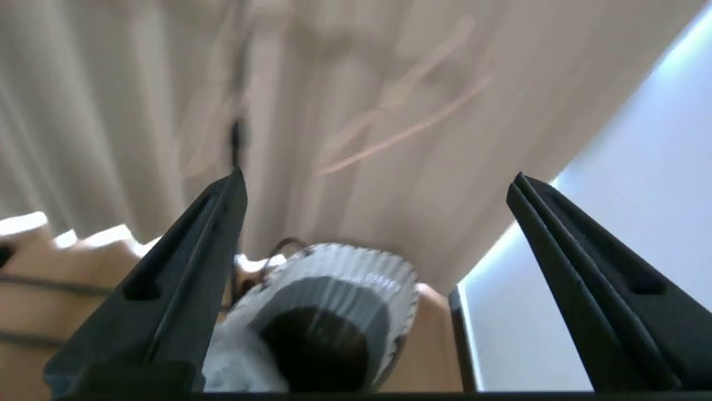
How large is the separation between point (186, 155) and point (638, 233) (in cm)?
102.6

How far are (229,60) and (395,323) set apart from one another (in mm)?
711

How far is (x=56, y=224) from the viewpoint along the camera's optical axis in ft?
3.564

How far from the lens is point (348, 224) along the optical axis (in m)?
1.149

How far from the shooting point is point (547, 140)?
0.883m

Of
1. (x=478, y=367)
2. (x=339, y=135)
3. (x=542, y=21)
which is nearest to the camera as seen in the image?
(x=542, y=21)

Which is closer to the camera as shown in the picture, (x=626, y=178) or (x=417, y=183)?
(x=626, y=178)

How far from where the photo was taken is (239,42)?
68.0 centimetres

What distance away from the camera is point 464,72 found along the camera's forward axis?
77.9 centimetres

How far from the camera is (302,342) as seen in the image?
1049 mm

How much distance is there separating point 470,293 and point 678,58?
32.21 inches

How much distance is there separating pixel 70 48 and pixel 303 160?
1.708 ft

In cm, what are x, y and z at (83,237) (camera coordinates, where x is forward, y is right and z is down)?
(113.1, -86.5, 11.1)

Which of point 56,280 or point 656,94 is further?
point 56,280

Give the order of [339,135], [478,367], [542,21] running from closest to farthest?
[542,21] < [339,135] < [478,367]

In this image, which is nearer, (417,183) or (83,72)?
(83,72)

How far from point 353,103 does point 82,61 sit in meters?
0.556

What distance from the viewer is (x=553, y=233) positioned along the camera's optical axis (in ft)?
0.487

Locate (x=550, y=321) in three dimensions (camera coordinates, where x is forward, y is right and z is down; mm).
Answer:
(874, 470, 287)

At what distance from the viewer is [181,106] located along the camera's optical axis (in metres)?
0.806

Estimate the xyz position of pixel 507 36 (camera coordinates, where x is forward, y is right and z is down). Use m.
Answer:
(0.719, 0.303, -0.333)

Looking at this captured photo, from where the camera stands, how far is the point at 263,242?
3.937ft

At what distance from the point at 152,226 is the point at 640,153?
1277mm
